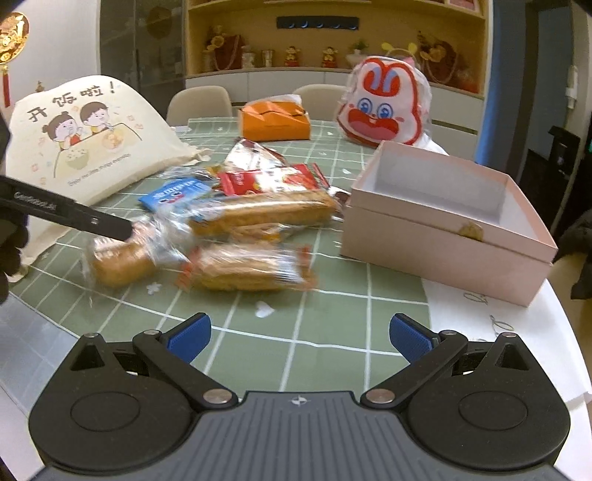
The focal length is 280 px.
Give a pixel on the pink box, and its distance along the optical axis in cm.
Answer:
[437,218], 19.7 cm

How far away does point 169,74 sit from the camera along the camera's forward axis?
1363mm

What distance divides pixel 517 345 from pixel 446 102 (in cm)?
144.4

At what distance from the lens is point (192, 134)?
654 millimetres

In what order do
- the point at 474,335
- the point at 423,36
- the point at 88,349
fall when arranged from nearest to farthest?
the point at 88,349
the point at 474,335
the point at 423,36

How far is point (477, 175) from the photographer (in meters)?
0.317

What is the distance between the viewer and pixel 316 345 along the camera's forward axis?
174 mm

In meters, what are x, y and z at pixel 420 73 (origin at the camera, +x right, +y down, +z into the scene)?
(0.255, -0.373, 0.452)

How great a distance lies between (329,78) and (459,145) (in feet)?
2.472

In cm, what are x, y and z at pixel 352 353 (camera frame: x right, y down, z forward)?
(3.4, 6.7, 16.8)

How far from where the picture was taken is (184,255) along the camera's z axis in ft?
0.723

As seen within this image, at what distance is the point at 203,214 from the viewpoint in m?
0.228

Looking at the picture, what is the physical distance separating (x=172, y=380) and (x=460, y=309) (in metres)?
0.216

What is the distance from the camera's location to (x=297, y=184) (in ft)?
1.069

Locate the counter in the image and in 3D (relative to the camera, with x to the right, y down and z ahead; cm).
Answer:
(333, 326), at (2.4, 5.3, 18.7)

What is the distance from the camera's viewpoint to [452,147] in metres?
1.205

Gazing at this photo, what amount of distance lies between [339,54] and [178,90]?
3.287 ft

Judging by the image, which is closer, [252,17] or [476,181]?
[476,181]

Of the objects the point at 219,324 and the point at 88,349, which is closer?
the point at 88,349
